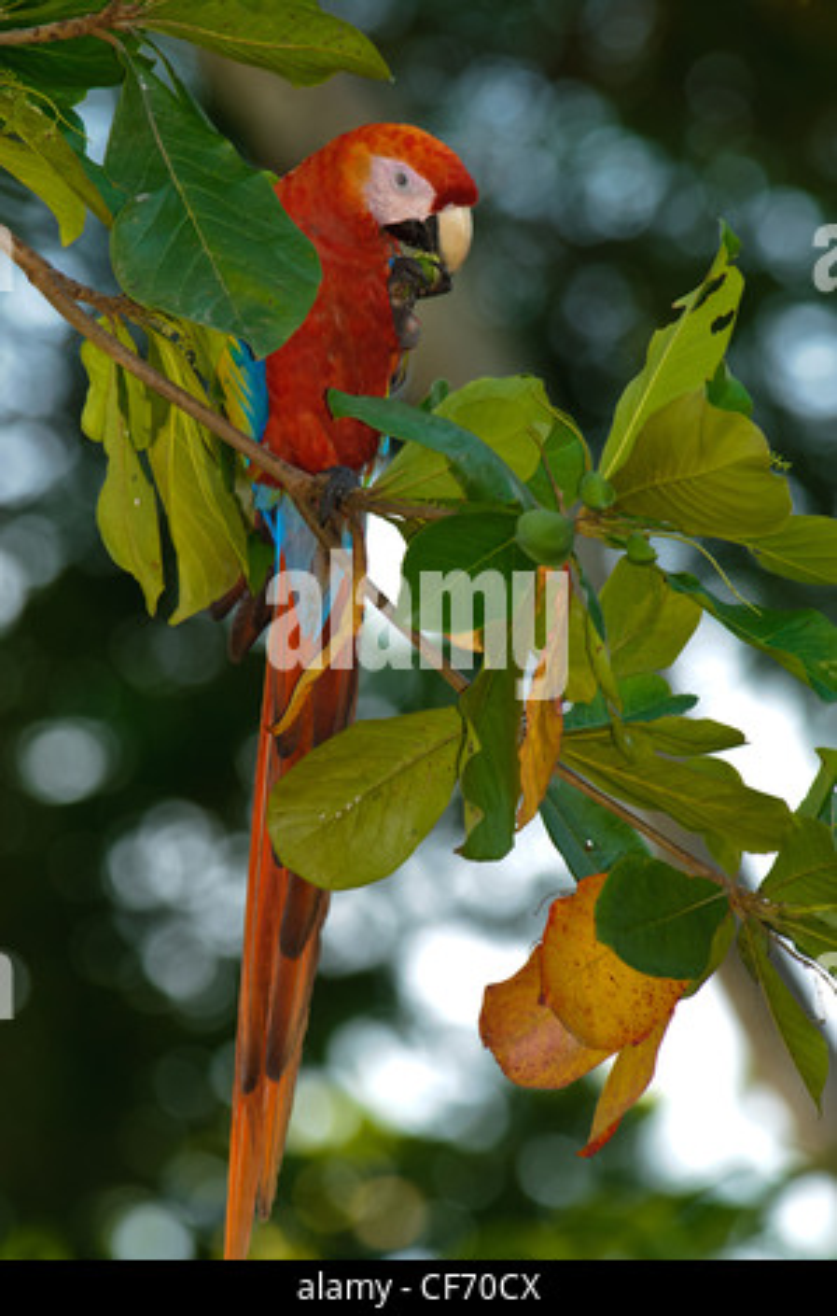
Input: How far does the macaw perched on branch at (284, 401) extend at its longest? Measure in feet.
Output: 3.1 feet
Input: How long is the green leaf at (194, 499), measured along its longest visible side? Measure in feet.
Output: 0.6 feet
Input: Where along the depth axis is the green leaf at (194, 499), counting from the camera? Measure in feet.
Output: 5.1 feet
